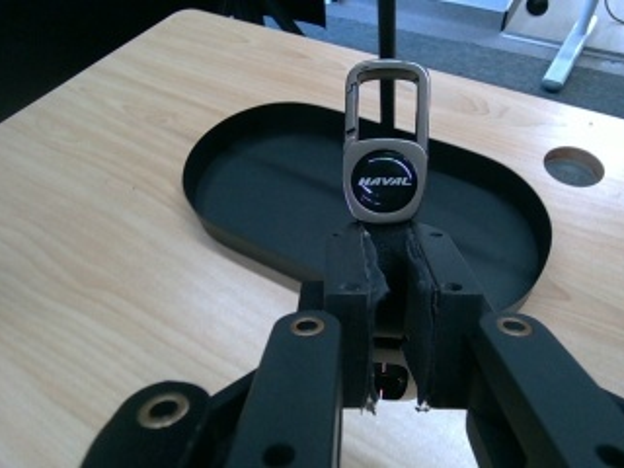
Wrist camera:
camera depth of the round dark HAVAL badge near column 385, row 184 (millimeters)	107
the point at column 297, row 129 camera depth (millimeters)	410
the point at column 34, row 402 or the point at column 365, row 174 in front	point at column 365, row 174
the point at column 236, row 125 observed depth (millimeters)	401
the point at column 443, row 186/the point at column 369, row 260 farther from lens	point at column 443, row 186
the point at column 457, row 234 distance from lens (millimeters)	319
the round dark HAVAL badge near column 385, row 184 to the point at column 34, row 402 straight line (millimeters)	296
